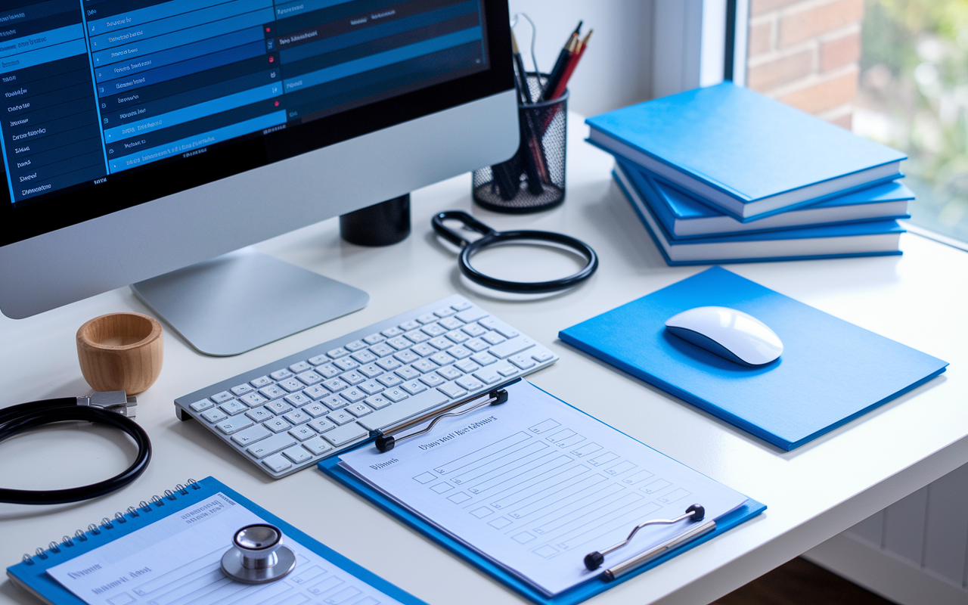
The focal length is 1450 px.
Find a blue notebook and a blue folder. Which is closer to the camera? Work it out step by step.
Blue notebook: pixel (767, 392), depth ≈ 113.9 cm
Blue folder: pixel (507, 576), depth ≈ 96.8 cm
Depths: 96.8 < 113.9
Answer: blue folder
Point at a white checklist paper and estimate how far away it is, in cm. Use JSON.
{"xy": [540, 486], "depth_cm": 104.1}
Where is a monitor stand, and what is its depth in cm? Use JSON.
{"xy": [245, 300], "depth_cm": 128.5}
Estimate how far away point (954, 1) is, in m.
1.72
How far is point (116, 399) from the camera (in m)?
1.14
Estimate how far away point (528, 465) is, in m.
1.06
